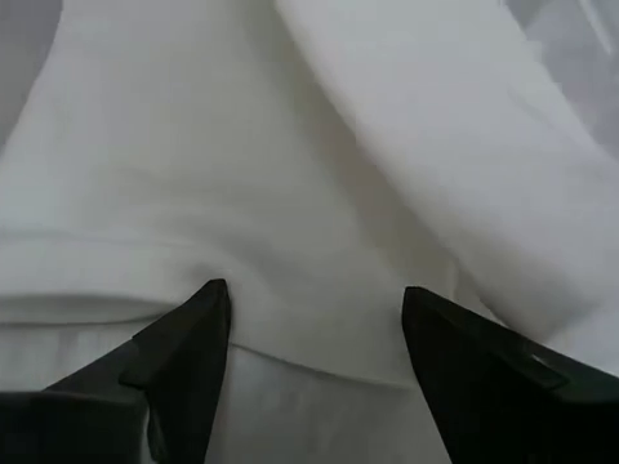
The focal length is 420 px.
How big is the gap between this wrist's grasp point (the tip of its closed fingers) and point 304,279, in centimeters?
1.1

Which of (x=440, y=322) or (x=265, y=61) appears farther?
(x=265, y=61)

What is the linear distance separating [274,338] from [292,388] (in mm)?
14

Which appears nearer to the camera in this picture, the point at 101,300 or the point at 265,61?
the point at 101,300

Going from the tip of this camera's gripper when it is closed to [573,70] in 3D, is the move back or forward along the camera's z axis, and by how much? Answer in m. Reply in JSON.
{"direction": "forward", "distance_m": 0.040}

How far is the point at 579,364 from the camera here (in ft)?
0.23

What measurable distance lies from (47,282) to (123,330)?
23 mm

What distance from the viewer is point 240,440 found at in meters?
0.11

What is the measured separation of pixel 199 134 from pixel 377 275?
0.07 metres

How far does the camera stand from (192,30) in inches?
5.45

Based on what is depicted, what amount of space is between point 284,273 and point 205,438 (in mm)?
48

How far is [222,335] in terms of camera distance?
0.309 feet

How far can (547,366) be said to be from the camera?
0.219 ft

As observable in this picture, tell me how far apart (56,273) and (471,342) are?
9.8 centimetres

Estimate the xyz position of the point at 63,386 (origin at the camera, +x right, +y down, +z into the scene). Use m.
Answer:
(-0.035, 0.022, 0.057)

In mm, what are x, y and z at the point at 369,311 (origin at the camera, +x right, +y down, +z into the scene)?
(17, 22, 119)

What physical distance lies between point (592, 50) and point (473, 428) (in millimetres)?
141

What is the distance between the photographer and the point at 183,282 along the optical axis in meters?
0.11

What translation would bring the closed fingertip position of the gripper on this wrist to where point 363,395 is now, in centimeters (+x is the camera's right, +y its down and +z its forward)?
(1.3, 2.4, 0.3)

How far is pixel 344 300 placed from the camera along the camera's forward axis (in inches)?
4.68

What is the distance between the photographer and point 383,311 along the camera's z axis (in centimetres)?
12.0

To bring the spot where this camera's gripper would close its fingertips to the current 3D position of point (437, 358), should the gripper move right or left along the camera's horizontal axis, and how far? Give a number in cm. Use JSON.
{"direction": "right", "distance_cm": 2.5}

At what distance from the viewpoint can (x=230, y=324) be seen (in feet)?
0.35

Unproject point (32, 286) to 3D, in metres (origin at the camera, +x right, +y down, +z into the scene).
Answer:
(-0.070, 0.014, 0.100)

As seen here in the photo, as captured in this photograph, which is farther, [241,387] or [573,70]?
[573,70]
